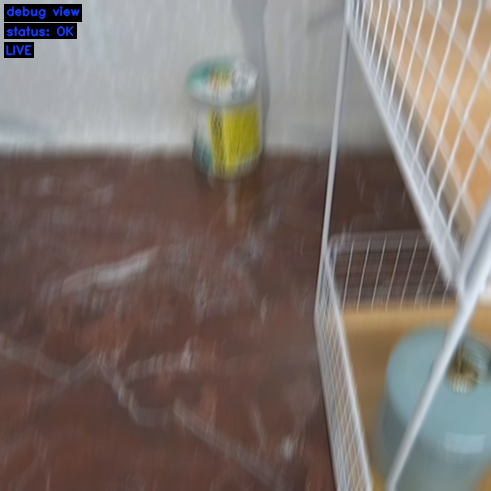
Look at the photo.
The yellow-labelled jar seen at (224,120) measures eight centimetres across.
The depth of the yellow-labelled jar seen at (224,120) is fifty-one centimetres.
